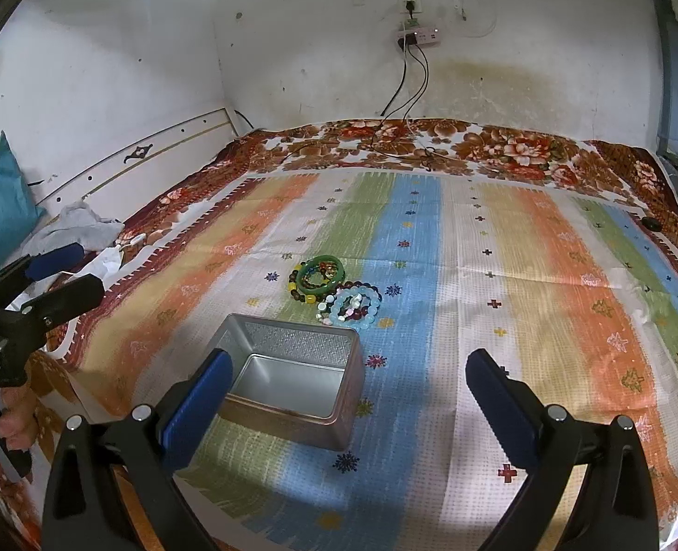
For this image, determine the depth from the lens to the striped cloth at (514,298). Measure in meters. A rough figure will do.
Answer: about 0.34 m
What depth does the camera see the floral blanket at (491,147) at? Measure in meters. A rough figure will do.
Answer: about 0.82 m
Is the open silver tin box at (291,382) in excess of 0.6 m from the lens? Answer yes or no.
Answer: no
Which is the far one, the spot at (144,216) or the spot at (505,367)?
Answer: the spot at (144,216)
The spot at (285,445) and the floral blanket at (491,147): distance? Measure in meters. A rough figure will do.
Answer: about 1.02 m
